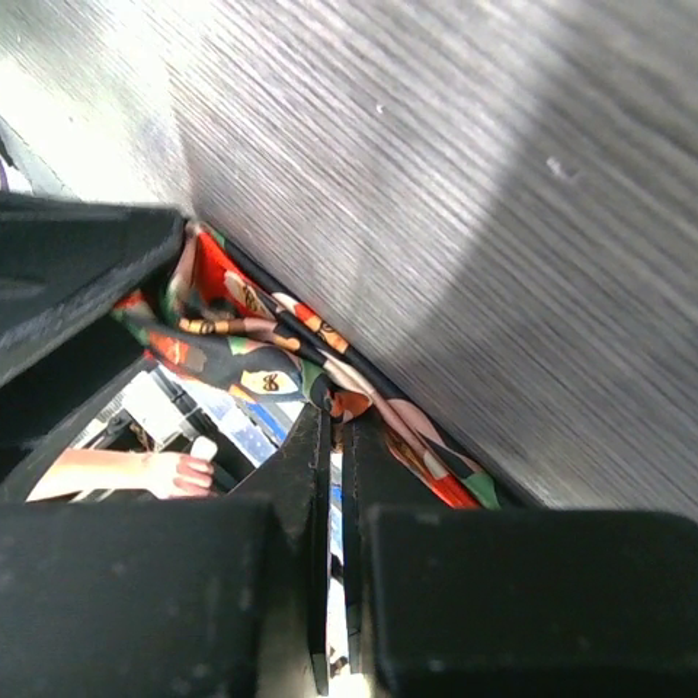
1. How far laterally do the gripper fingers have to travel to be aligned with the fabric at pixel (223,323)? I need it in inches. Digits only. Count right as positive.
-1.2
